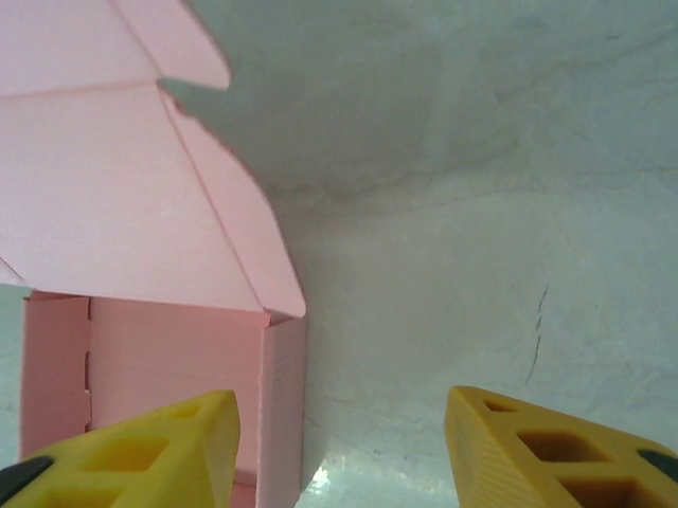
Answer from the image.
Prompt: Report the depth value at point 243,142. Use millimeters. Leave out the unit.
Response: 228

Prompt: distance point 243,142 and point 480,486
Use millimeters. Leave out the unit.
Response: 201

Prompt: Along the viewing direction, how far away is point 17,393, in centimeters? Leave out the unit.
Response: 28.6

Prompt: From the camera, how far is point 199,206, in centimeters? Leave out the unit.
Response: 14.6

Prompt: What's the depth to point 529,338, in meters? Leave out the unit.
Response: 0.187

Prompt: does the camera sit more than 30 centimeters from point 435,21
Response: nope

